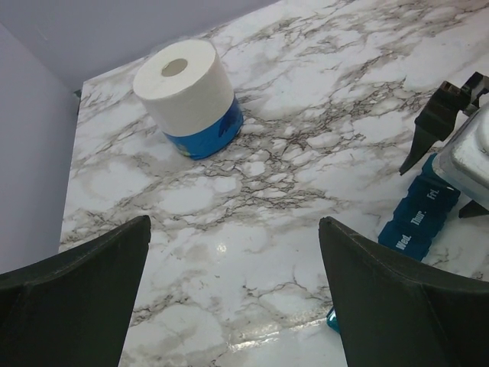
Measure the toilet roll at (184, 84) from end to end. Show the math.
Actual size ≈ 14.6 cm
Opposite edges: (161, 50), (226, 145)
Apparent size = √((226 − 161)² + (145 − 50)²) = 115 px
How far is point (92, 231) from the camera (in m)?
0.406
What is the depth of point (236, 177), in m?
0.382
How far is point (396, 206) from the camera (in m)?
0.308
